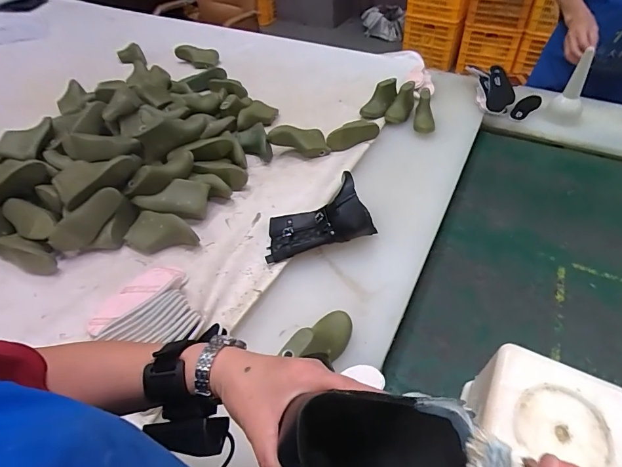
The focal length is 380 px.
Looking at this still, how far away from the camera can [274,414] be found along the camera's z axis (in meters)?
0.282

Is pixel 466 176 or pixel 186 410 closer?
pixel 186 410

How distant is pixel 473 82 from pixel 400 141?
445 millimetres

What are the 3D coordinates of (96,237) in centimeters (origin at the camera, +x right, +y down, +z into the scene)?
(-40.2, 0.8, 75.8)

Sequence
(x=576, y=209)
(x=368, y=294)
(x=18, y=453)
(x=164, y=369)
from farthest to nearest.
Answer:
(x=576, y=209) → (x=368, y=294) → (x=164, y=369) → (x=18, y=453)

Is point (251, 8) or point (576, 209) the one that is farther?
point (251, 8)

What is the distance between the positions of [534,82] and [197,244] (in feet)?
4.044

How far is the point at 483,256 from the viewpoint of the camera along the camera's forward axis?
0.769m

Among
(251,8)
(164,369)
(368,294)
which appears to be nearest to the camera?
(164,369)

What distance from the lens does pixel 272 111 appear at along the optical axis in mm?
1070

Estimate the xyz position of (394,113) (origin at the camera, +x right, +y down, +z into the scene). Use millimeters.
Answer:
(243, -344, 1080)

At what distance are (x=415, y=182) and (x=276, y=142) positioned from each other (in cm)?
35.1

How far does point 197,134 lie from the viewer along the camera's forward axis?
0.868 metres

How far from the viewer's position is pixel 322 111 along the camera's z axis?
1.159 metres

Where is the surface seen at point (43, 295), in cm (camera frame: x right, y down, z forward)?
(-47.1, 11.0, 71.9)

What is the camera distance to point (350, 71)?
145.6cm

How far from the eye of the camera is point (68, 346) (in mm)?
361

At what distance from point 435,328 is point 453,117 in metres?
0.698

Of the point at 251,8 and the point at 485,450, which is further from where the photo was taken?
the point at 251,8

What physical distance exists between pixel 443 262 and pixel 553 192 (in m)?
0.395

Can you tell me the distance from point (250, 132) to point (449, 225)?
546 mm

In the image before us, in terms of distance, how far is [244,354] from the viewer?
32.6 centimetres

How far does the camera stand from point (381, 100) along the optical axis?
108.4 cm
